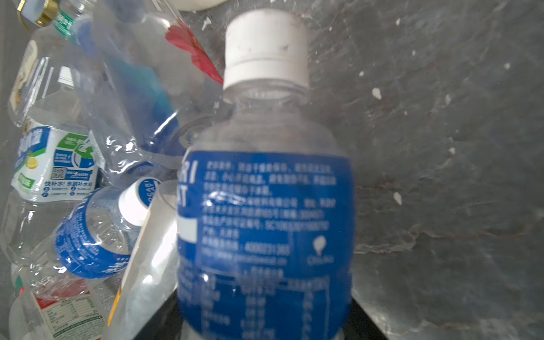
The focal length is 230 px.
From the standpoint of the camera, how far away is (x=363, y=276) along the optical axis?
132 millimetres

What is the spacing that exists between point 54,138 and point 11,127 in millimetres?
383

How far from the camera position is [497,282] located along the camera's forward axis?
4.24 inches

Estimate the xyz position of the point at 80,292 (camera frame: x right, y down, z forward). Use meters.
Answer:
(-0.195, 0.117, 0.223)

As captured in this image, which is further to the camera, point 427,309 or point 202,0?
point 202,0

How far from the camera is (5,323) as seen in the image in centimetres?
39.0

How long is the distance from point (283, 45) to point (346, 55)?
9.0 cm

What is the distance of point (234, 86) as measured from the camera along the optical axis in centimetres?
7.2

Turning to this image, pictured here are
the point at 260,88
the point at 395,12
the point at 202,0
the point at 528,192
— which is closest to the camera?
the point at 260,88

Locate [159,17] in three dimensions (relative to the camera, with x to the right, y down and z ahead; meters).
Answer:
(-0.074, -0.095, 0.145)

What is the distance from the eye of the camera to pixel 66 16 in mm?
227

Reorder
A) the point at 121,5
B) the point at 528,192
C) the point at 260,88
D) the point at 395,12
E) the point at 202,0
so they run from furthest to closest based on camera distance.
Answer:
the point at 202,0, the point at 121,5, the point at 395,12, the point at 528,192, the point at 260,88

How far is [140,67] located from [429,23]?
168 millimetres

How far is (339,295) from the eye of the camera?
6.2 cm

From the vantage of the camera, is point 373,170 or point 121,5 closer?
point 373,170

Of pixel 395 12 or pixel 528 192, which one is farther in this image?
pixel 395 12

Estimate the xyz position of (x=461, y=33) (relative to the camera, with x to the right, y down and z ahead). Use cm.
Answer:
(9.5, -6.4, 11.7)

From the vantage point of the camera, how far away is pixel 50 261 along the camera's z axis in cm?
17.9

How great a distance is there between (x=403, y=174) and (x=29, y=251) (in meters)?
0.338

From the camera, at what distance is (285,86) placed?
0.071 meters

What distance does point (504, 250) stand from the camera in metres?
0.107

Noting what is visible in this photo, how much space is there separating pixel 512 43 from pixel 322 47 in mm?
90
